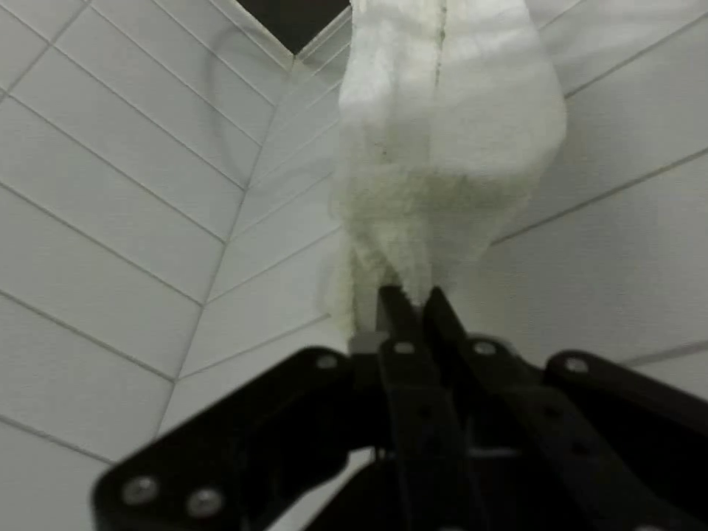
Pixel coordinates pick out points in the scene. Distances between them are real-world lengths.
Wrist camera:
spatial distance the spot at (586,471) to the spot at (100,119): 0.485 m.
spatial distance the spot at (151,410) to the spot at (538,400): 0.361 m.
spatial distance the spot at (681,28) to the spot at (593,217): 0.096 m.
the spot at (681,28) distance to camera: 0.237 m.
